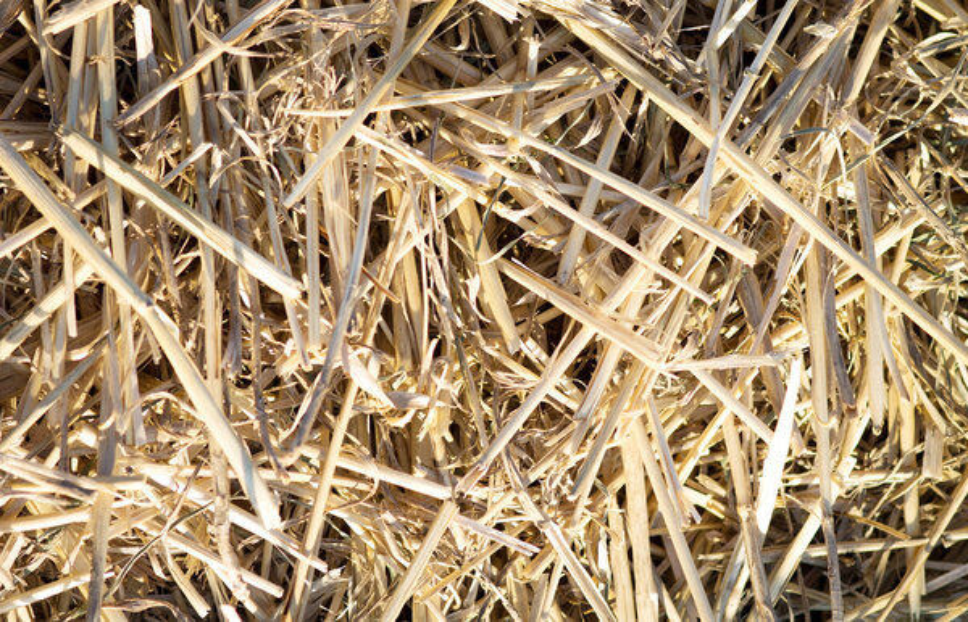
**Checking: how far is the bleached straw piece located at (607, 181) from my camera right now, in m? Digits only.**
0.399

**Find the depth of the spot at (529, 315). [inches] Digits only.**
17.0

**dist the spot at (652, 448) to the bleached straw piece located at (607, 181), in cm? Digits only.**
9.0

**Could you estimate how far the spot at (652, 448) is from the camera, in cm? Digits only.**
43.4

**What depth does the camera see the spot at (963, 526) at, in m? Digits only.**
0.482

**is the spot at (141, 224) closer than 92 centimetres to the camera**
Yes.

